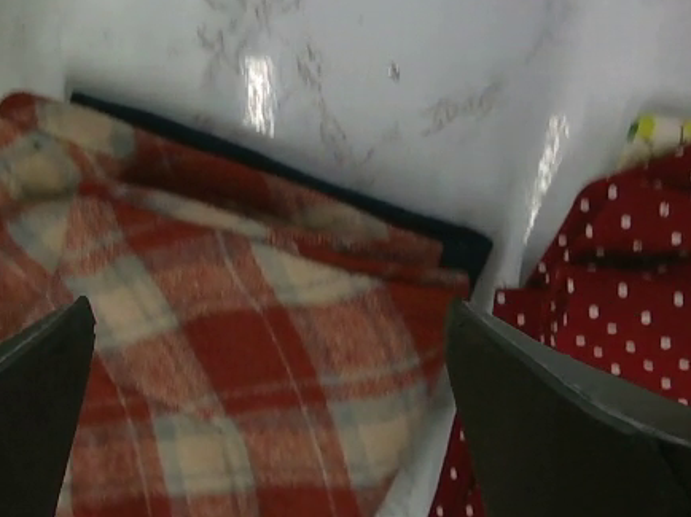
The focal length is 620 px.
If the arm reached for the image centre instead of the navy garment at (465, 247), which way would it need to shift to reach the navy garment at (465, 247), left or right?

Right.

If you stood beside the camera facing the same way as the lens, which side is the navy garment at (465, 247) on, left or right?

Right.

